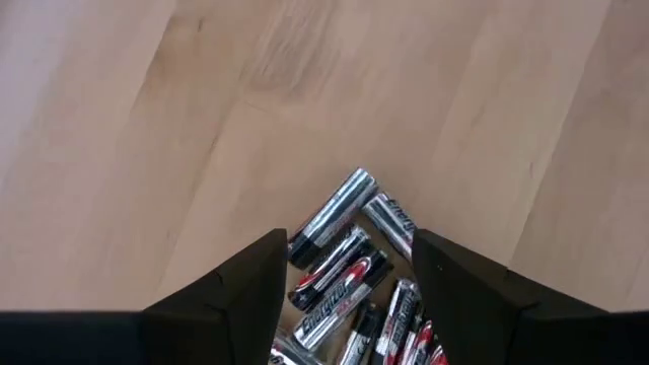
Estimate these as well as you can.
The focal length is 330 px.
Q: I need the depth offset of the surface at column 13, row 130 relative to the surface at column 509, row 24, please. (Unit: cm) Reply in plain English.
A: My estimate is 2.2 cm.
Q: how about the batteries located at column 345, row 274, is it farther than 20 cm from the camera
A: No.
Q: please estimate depth for the surface at column 579, row 143
(Unit: cm) Reply in plain English.
A: Somewhere near 14.2 cm.
Q: Need depth of the surface at column 467, row 117 from the camera. (Unit: cm) Reply in plain English.
A: 14.7 cm, roughly.
Q: How far is the surface at column 509, row 24 away from the batteries located at column 345, row 274 (cm)? Reply in plain English.
A: I'd say 13.4 cm.
Q: More than 7 cm between the camera and the surface at column 361, row 161?
A: Yes.
